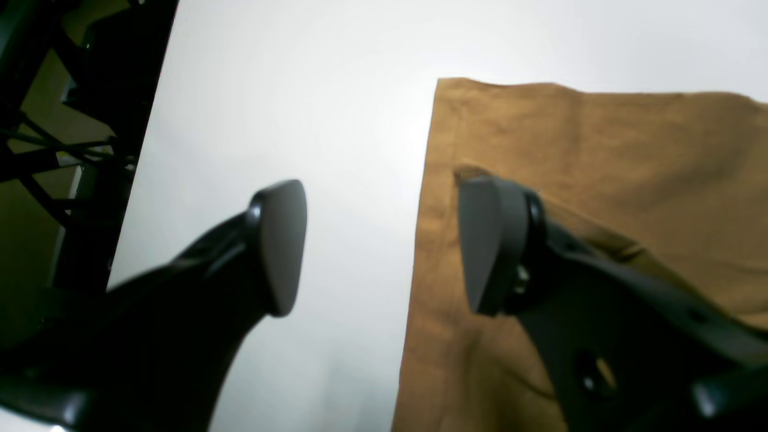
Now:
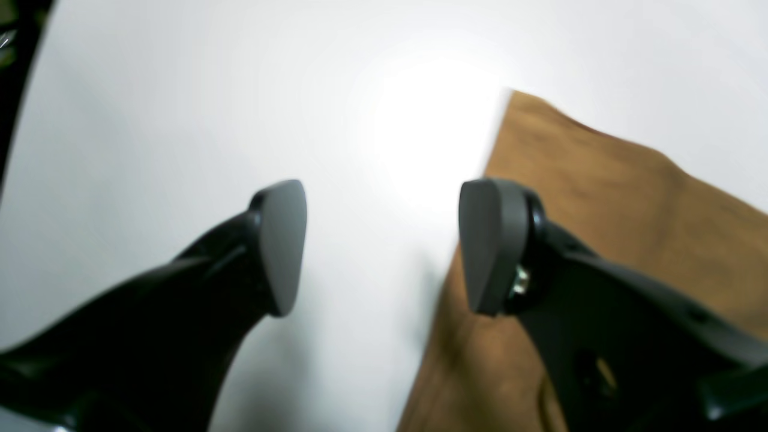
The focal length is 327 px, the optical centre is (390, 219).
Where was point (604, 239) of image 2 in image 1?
[530, 155]
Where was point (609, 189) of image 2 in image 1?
[523, 120]
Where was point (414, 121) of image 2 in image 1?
[376, 117]
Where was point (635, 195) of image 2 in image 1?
[544, 118]
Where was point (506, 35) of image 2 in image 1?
[427, 46]
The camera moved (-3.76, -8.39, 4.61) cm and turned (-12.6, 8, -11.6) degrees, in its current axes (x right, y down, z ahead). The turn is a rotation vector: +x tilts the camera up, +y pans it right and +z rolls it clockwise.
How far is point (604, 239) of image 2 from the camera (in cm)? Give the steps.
In image 1: (530, 155)
Lens distortion: small
Without the rotation = (530, 155) rotated by (12.6, -8, 11.6) degrees = (502, 108)
Disparity in y = 108 - 239 = -131 px
Pixels from centre = 108 - 219 = -111 px
Depth = (focal length · move down - pixels from centre · move ahead) / disparity = (327 · (-8.39) - (-111) · 4.61) / (-131) = (-2743.53 - (-511.71)) / (-131) = -2231.82 / (-131) = 17.0 cm
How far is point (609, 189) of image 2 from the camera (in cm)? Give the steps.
In image 1: (523, 120)
Lens distortion: small
Without the rotation = (523, 120) rotated by (12.6, -8, 11.6) degrees = (506, 69)
Disparity in y = 69 - 189 = -120 px
Pixels from centre = 69 - 219 = -150 px
Depth = (focal length · move down - pixels from centre · move ahead) / disparity = (327 · (-8.39) - (-150) · 4.61) / (-120) = (-2743.53 - (-691.5)) / (-120) = -2052.03 / (-120) = 17.1 cm
